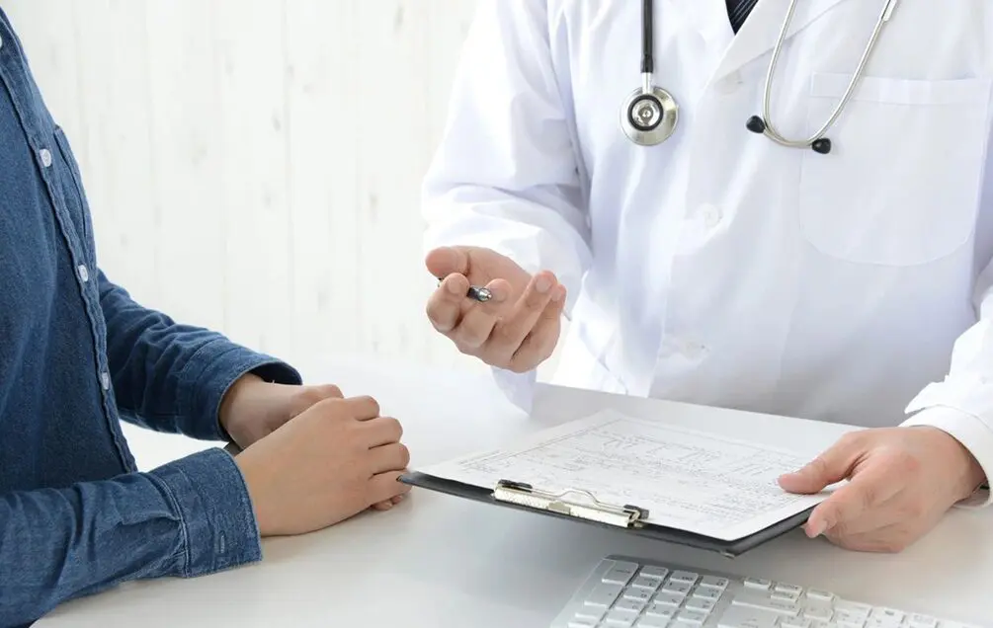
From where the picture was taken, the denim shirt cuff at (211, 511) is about 47.0 inches away.
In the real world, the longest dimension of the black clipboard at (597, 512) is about 10.6 inches.
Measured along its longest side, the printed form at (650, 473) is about 11.8 inches.
